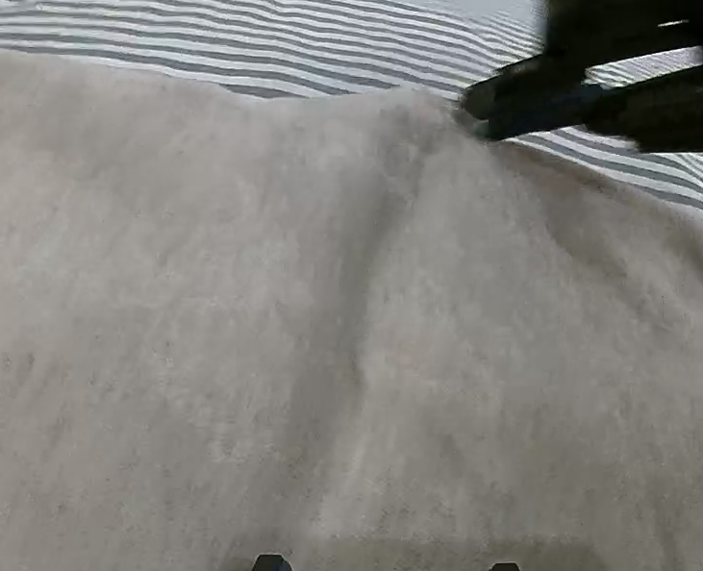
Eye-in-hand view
**Question:** Depth-wise, the light grey pants at (93, 308) or the spot at (396, 45): which comes first?
**Answer:** the light grey pants at (93, 308)

**Question:** Find which of the spot at (537, 370) and the spot at (624, 104) lies farther from the camera.
**Answer:** the spot at (624, 104)

**Question:** In this image, which is closer: the spot at (319, 414) or the spot at (625, 358)?
**Answer:** the spot at (319, 414)

**Question:** Give me the range from the camera to the spot at (508, 453).
**Answer:** 139mm

**Question:** Check whether the distance from the camera to the spot at (226, 385) exceeds 200mm. Reply YES or NO.
**Answer:** NO

**Question:** I'm wondering how far the light grey pants at (93, 308) is from the spot at (508, 453).
**Answer:** 107mm

